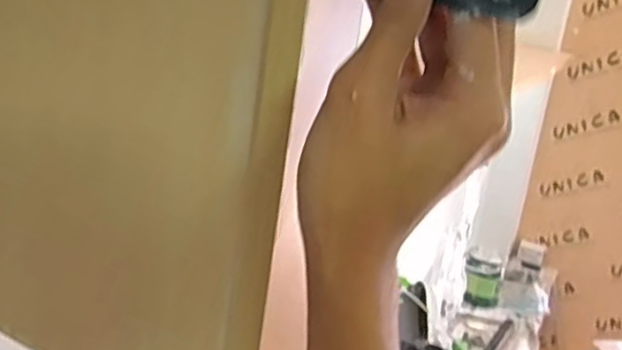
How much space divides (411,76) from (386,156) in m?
0.062

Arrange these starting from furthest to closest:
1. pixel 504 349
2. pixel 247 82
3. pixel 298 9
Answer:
pixel 504 349
pixel 247 82
pixel 298 9

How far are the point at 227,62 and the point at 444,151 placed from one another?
6.52 inches

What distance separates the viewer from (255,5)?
352 millimetres

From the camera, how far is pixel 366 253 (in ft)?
0.857

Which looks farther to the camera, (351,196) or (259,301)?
(259,301)

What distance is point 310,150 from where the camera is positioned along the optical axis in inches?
10.24

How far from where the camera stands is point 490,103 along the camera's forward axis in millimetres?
246

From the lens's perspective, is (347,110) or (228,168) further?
(228,168)

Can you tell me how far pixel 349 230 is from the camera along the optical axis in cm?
25.8

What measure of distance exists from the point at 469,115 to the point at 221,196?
0.189 metres

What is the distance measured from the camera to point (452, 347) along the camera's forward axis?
2.551m

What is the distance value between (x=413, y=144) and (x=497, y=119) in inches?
1.28

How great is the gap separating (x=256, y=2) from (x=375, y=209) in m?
0.154

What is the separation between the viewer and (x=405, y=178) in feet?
0.835

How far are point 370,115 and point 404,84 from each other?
0.054 meters

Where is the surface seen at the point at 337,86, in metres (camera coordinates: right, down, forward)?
(0.010, -0.035, 0.252)

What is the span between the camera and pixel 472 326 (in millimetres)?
2821

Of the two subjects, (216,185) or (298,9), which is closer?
(298,9)

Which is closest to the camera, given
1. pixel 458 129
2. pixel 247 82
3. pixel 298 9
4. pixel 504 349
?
pixel 458 129

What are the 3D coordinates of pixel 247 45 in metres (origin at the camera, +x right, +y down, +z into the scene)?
(-0.035, -0.073, 0.360)

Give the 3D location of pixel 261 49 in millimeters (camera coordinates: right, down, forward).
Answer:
(-27, -69, 352)

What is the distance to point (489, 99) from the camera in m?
0.245
